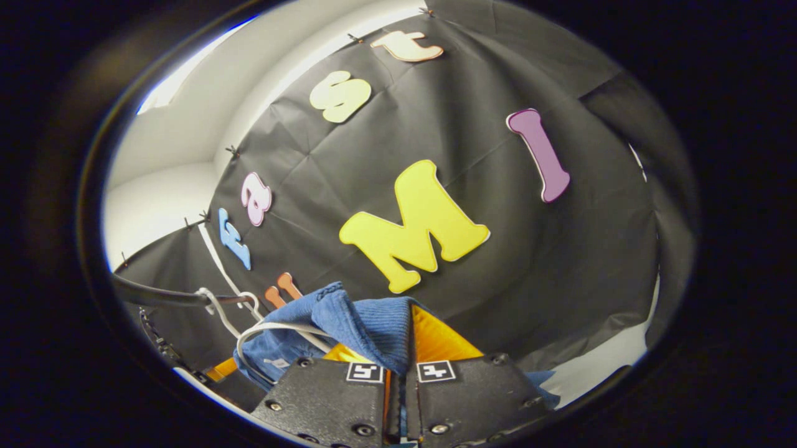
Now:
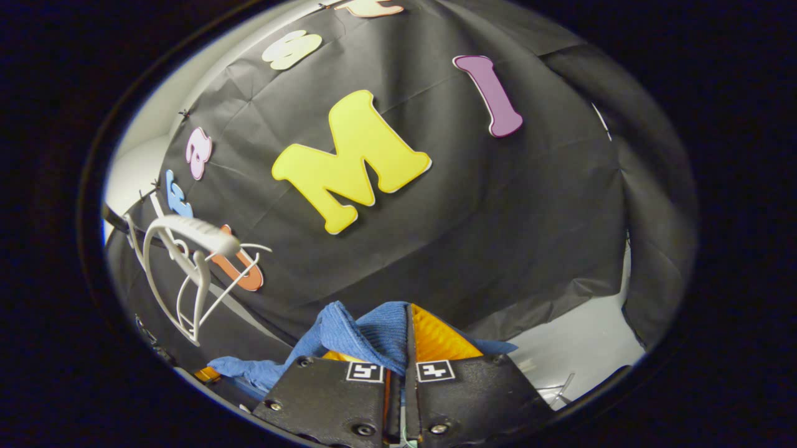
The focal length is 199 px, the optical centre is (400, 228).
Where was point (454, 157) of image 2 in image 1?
[510, 226]
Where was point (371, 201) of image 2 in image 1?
[434, 268]
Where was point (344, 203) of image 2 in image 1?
[408, 268]
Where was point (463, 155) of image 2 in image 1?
[518, 223]
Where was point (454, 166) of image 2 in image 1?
[510, 234]
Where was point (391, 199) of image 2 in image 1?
[452, 265]
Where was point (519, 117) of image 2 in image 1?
[567, 175]
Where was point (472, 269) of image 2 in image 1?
[519, 319]
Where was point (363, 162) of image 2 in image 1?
[428, 233]
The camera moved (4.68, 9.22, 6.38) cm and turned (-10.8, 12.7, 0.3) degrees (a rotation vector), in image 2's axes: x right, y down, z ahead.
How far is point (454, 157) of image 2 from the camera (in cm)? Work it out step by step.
In image 1: (510, 226)
Lens distortion: too large to triangulate
Depth ≈ 42.7 cm
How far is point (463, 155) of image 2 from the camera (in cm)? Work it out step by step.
In image 1: (518, 223)
Lens distortion: too large to triangulate
Depth ≈ 42.6 cm
